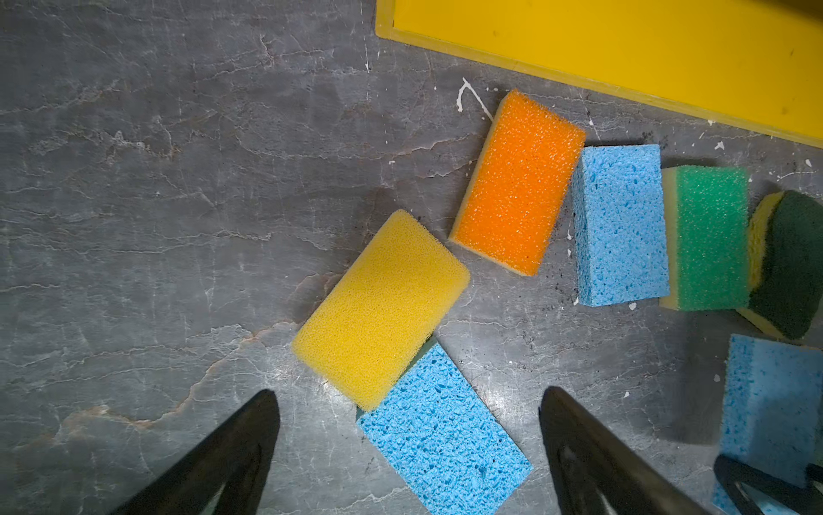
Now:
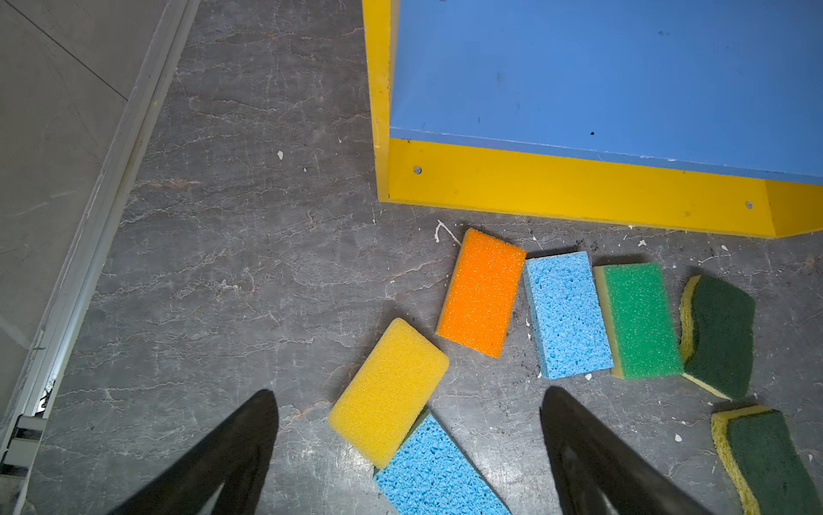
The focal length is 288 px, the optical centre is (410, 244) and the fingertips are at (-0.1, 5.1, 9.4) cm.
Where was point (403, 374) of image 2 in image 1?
[404, 290]
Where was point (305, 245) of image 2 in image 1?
[256, 91]
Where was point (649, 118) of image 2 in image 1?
out of view
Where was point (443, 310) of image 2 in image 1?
[462, 207]
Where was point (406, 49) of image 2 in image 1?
out of view
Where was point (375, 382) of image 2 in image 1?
[363, 298]
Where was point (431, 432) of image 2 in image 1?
[438, 366]
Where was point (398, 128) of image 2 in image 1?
out of view
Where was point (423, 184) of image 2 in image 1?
[446, 15]
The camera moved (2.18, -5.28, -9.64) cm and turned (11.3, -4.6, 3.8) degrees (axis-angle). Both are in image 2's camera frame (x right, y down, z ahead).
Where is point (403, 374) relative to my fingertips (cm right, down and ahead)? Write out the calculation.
In image 1: (404, 290)
Lens distortion: small
Corrected for the turn = (404, 290) rotated by (-11.3, 4.6, -3.8) degrees = (433, 351)
Parallax in x = 433 - 403 = 30 px
Pixels from centre = 433 - 410 = 23 px
Depth = (focal length * move right - pixels from centre * move ahead) / parallax = (288 * 2.18 - 23 * (-9.64)) / 30 = (627.84 - (-221.72)) / 30 = 849.56 / 30 = 28.3 cm
Right of the camera ~ -0.8 cm
Down from the camera ~ 12.0 cm
Offset = (right, down, depth) - fingertips = (-0.8, 12.0, 28.3) - (-0.1, 5.1, 9.4) = (-0.7, 6.9, 18.9) cm
Between the fingers? no
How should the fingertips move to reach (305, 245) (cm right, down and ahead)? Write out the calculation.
In image 1: (256, 91)
Lens distortion: small, but non-square pixels can throw off triangulation
Depth ~ 32.3 cm
Right of the camera = (x - centre x) * depth / focal length = (305 - 410) * 32.3 / 288 = -11.8 cm
Down from the camera = (y - centre y) * depth / focal length = (245 - 244) * 32.3 / 288 = 0.1 cm
Offset = (right, down, depth) - fingertips = (-11.8, 0.1, 32.3) - (-0.1, 5.1, 9.4) = (-11.7, -5.0, 22.9) cm
Between the fingers? no
